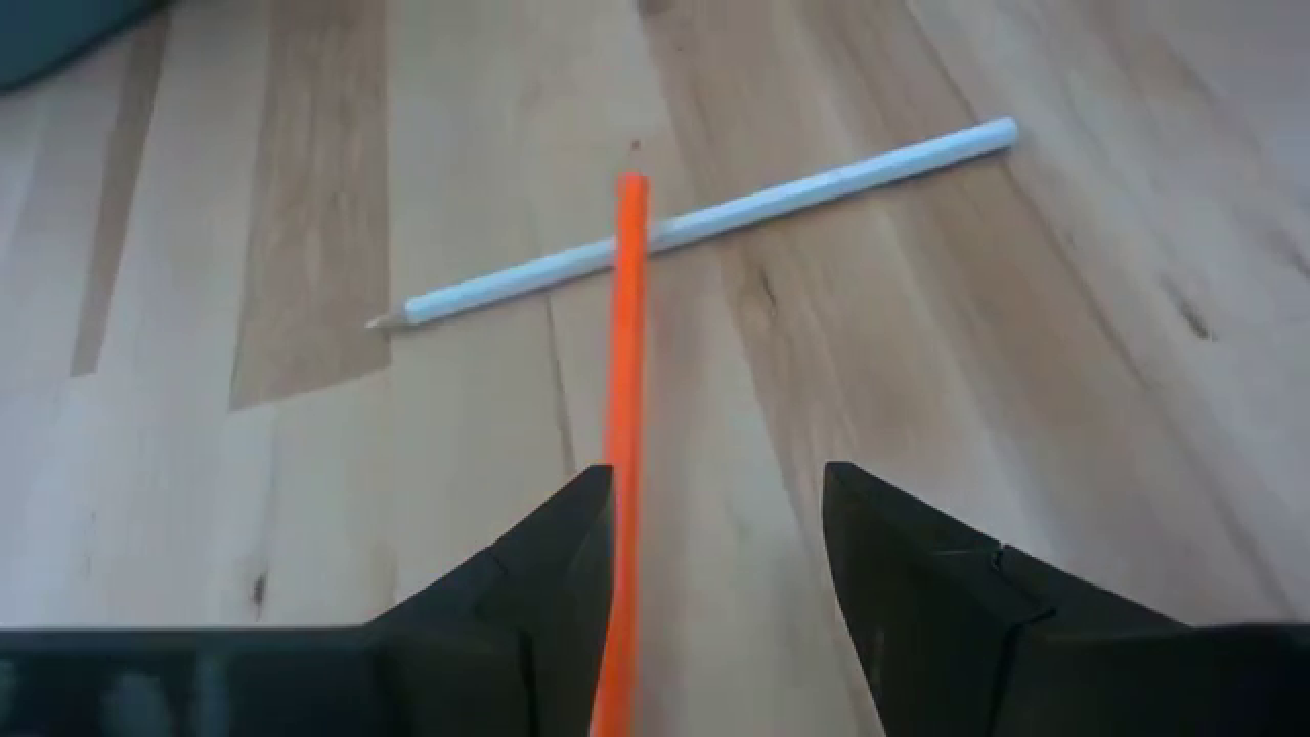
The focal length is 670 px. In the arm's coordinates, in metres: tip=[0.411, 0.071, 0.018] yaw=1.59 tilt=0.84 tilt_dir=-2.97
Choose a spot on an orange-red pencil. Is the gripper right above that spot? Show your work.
Orange-red pencil: pixel (621, 389)
Going straight down, the gripper lands at: (733, 533)
Gap right in the picture ≈ -0.023 m
Gap up in the picture ≈ 0.031 m
Picture right, in the arm's axes = (cos(yaw), sin(yaw)) = (cos(1.59), sin(1.59)) = (-0.019, 1.000)
Picture up, in the arm's axes = (-sin(yaw), cos(yaw)) = (-1.000, -0.019)
Move = gap right × picture right + gap up × picture up = -0.023 × (-0.019, 1.000) + 0.031 × (-1.000, -0.019) = (-0.031, -0.024) m
Goal = tip + move = (0.411, 0.071) + (-0.031, -0.024) = (0.380, 0.047) m
Distance to move = √((-0.031)² + (-0.024)²) = 0.039 m
Lined up (within 0.02 m)? 0.039 ≥ 0.02, so no
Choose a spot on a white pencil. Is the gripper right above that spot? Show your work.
White pencil: pixel (696, 224)
Going straight down, the gripper lands at: (733, 533)
Gap right in the picture ≈ -0.006 m
Gap up in the picture ≈ 0.078 m
Picture right, in the arm's axes = (cos(yaw), sin(yaw)) = (cos(1.59), sin(1.59)) = (-0.019, 1.000)
Picture up, in the arm's axes = (-sin(yaw), cos(yaw)) = (-1.000, -0.019)
Move = gap right × picture right + gap up × picture up = -0.006 × (-0.019, 1.000) + 0.078 × (-1.000, -0.019) = (-0.078, -0.007) m
Goal = tip + move = (0.411, 0.071) + (-0.078, -0.007) = (0.333, 0.064) m
Distance to move = √((-0.078)² + (-0.007)²) = 0.078 m
Lined up (within 0.02 m)? 0.078 ≥ 0.02, so no
